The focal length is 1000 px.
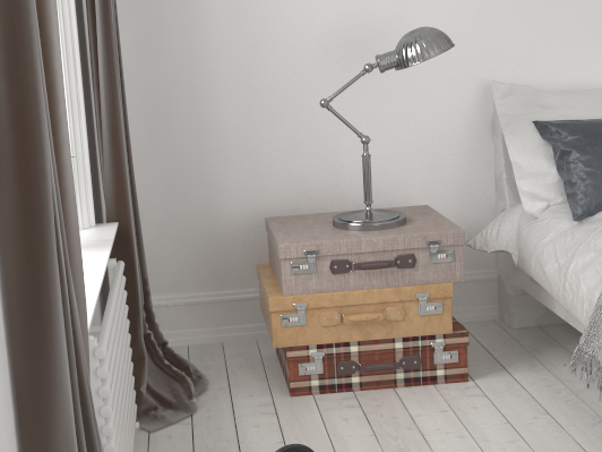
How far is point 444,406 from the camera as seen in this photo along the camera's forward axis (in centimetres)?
344

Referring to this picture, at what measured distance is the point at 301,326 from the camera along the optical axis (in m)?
3.53

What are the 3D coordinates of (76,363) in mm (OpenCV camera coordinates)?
(-432, 264, 1912)

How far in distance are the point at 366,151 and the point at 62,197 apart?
192 centimetres

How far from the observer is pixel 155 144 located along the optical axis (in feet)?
13.3

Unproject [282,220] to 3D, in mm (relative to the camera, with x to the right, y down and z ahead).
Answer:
(-73, -22, 3874)

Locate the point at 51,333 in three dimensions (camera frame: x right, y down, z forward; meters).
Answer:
(-0.42, 0.18, 1.69)

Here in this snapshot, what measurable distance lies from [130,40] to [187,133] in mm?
437

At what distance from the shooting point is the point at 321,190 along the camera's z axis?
13.7ft

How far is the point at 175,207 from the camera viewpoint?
4.11 meters

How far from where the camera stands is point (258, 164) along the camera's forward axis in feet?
13.5

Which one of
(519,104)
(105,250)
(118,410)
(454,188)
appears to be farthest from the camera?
(454,188)

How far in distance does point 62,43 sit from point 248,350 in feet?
5.08

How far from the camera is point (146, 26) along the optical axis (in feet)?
13.0

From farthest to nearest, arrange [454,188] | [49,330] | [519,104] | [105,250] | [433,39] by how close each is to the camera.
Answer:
[454,188], [519,104], [433,39], [105,250], [49,330]

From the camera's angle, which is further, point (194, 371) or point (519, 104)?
point (519, 104)

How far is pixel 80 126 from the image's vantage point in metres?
3.25

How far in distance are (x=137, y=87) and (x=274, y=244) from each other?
0.92 m

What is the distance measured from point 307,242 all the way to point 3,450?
6.46ft

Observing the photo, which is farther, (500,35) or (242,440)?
(500,35)

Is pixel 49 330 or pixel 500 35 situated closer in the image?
pixel 49 330

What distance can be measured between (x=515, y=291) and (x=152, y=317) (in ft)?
4.83

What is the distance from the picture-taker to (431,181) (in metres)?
4.22
